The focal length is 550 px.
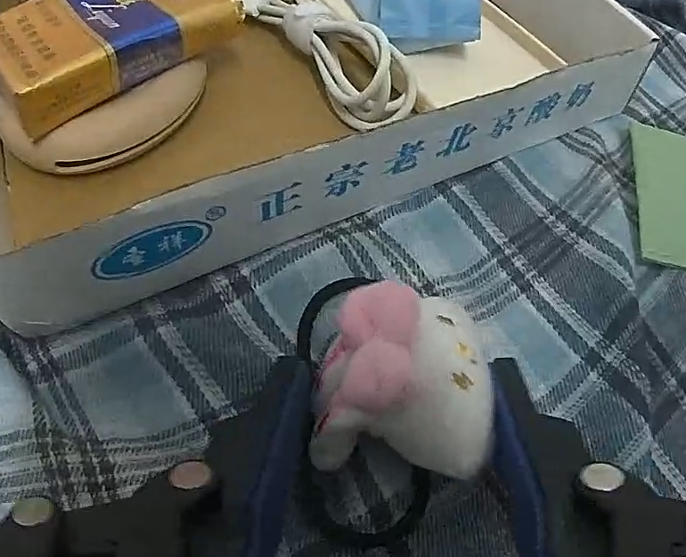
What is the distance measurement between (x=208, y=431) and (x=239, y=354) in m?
0.02

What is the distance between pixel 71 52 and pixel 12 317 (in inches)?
3.23

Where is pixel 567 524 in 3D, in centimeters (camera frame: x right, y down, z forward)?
(3.2, 3.7, 7.1)

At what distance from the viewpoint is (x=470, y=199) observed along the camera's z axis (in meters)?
0.17

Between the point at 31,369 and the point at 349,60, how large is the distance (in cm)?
15.9

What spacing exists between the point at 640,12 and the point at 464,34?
14.3cm

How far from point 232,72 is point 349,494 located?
15.6cm

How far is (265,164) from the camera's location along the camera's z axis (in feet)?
0.41

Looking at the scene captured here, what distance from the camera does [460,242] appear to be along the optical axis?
161 millimetres

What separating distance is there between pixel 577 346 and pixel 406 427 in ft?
0.21

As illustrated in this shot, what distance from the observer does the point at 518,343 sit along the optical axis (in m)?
0.14

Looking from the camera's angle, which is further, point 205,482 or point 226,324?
point 226,324

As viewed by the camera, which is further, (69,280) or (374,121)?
(374,121)

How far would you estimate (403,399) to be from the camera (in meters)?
0.10

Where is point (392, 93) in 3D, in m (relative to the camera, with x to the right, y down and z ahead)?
(0.018, -0.068, 0.194)

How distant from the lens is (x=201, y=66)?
17.9 centimetres

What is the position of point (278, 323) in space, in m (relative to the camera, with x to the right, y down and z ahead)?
(-0.017, 0.012, 0.142)

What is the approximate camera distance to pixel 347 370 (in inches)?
4.18

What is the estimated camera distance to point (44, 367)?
12.9 cm

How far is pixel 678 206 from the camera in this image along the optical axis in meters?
0.16

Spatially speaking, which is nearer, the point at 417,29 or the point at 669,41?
the point at 417,29

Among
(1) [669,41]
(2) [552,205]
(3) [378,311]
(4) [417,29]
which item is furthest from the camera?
(1) [669,41]

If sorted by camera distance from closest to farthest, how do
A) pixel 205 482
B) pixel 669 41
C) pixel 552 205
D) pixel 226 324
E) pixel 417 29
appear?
1. pixel 205 482
2. pixel 226 324
3. pixel 552 205
4. pixel 417 29
5. pixel 669 41
